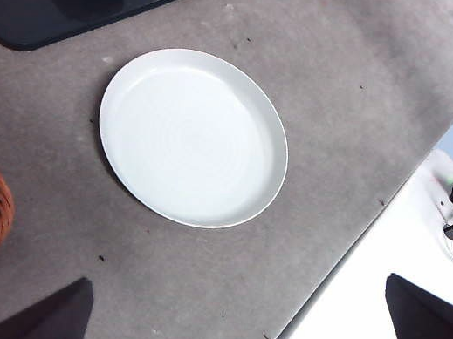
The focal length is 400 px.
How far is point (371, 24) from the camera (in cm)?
58.8
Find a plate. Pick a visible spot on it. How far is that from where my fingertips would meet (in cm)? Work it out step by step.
Where the fingertips would meet: at (243, 286), depth ≈ 12.3 cm
Plate: at (192, 138), depth ≈ 38.8 cm
Ahead = object depth − fingertip depth = 38.8 − 12.3 = 26.5 cm
Right of the fingertips ≈ -4.8 cm
Down from the fingertips ≈ -8.2 cm
Total distance = √(ahead² + right² + down²) = √(26.5² + (-4.8)² + (-8.2)²) = 28.2 cm
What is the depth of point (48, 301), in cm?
10.4
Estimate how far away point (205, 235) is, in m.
0.36
